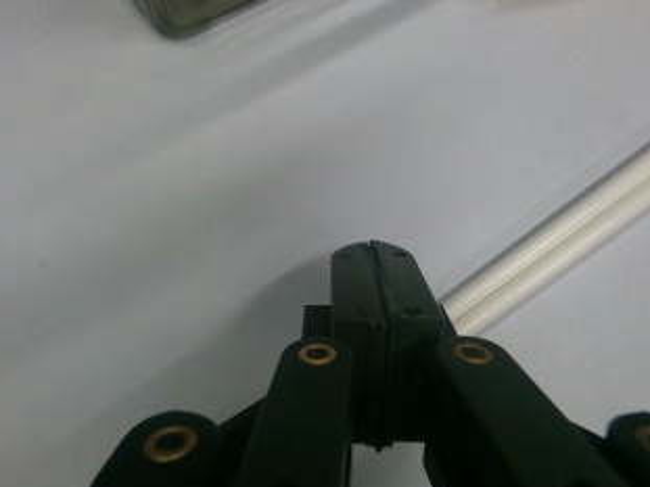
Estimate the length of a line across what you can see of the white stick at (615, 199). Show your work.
Real span ≈ 1.4 cm
Opposite edges: (601, 180), (631, 220)
Span in pixels = sqrt((631 - 601)^2 + (220 - 180)^2) = 50 px
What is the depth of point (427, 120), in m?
0.139
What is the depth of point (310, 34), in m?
0.148
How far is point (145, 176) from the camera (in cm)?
12.7
